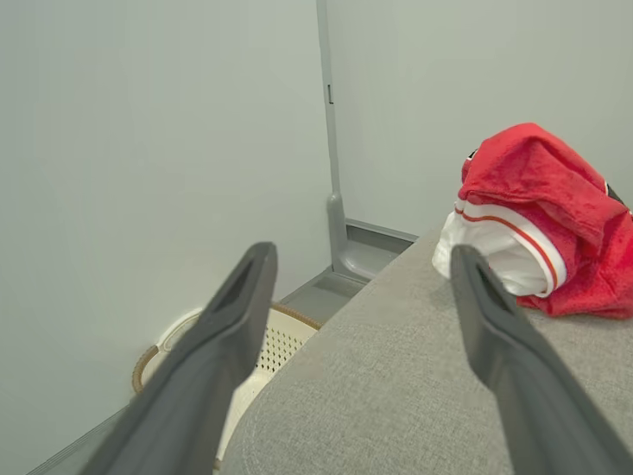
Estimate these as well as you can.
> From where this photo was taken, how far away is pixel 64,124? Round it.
The depth is 20 in.
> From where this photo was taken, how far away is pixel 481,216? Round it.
The depth is 12 in.
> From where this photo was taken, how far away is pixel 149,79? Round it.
The depth is 22 in.
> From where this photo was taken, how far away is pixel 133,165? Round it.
The depth is 22 in.
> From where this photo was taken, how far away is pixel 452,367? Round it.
The depth is 11 in.
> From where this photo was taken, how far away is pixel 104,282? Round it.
The depth is 23 in.
